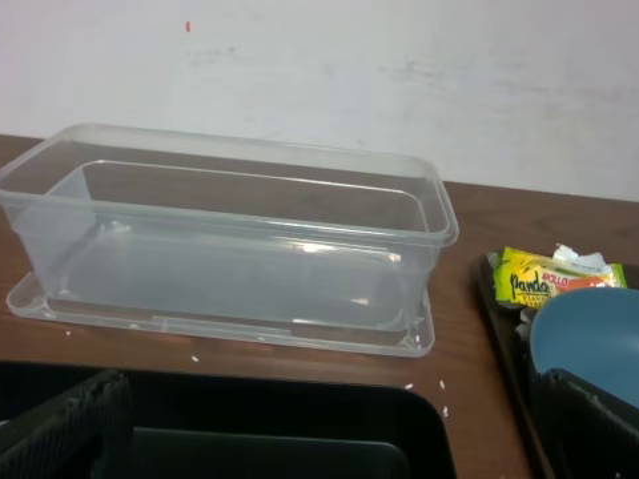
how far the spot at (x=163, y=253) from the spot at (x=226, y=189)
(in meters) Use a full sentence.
From the spot at (x=163, y=253) to the spot at (x=226, y=189) it is 0.122 metres.
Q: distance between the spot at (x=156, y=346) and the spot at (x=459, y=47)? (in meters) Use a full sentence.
Going straight from the spot at (x=156, y=346) to the spot at (x=459, y=47) covers 0.482 metres.
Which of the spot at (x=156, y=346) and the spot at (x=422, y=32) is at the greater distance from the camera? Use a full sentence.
Of the spot at (x=156, y=346) and the spot at (x=422, y=32), the more distant from the viewpoint is the spot at (x=422, y=32).
